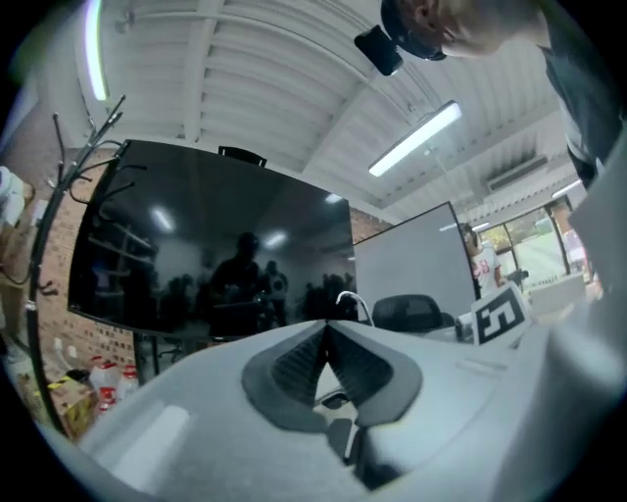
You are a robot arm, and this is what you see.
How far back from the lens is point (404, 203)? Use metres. 2.55 metres
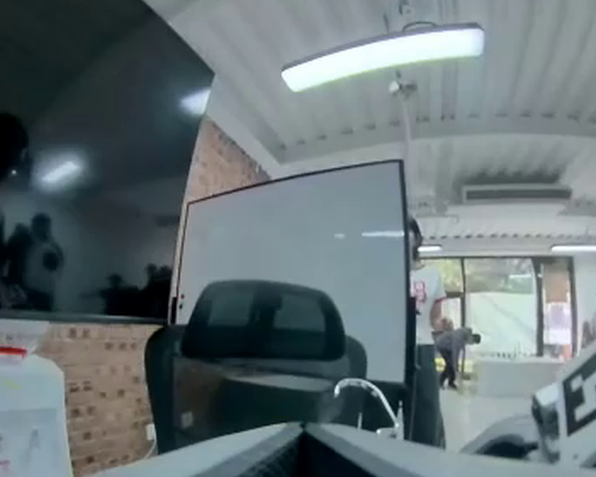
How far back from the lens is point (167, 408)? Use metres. 0.38 metres
